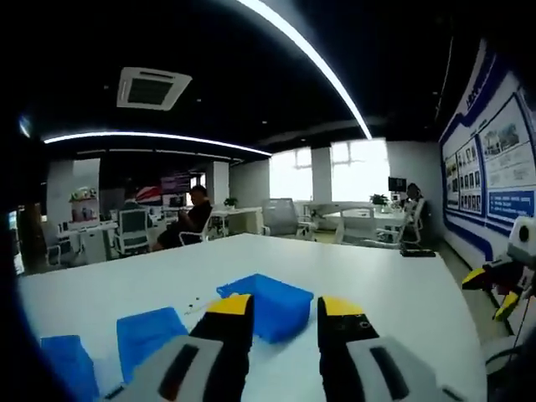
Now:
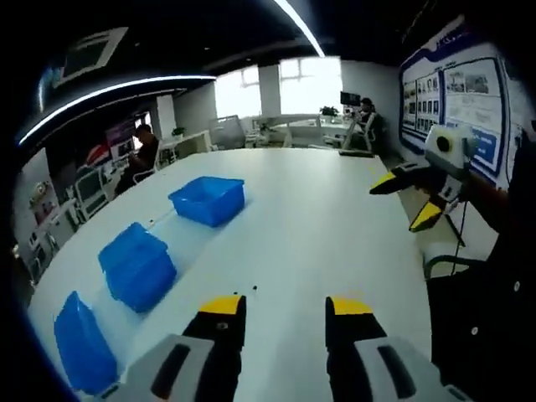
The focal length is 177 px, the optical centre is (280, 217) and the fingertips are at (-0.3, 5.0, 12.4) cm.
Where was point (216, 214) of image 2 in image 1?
[275, 330]
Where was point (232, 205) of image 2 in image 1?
[295, 324]
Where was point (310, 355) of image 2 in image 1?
out of view
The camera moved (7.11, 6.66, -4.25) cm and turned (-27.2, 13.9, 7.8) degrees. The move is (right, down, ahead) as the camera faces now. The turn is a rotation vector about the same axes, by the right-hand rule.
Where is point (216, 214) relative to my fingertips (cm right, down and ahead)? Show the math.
Match in image 1: (275, 330)
Lens distortion: too large to triangulate
Estimated depth ≈ 32.8 cm
Right of the camera ≈ -12.5 cm
Down from the camera ≈ -0.6 cm
From the fingertips = (right, down, depth) − fingertips = (-12.5, -0.6, 32.8) − (-0.3, 5.0, 12.4) = (-12.2, -5.6, 20.4) cm
Between the fingers? no
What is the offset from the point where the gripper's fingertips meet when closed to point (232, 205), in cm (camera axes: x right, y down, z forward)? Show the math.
Match in image 1: (295, 324)
Lens distortion: too large to triangulate
Estimated depth ≈ 36.3 cm
Right of the camera ≈ -10.2 cm
Down from the camera ≈ -2.6 cm
From the fingertips = (right, down, depth) − fingertips = (-10.2, -2.6, 36.3) − (-0.3, 5.0, 12.4) = (-9.9, -7.6, 23.9) cm
Between the fingers? no
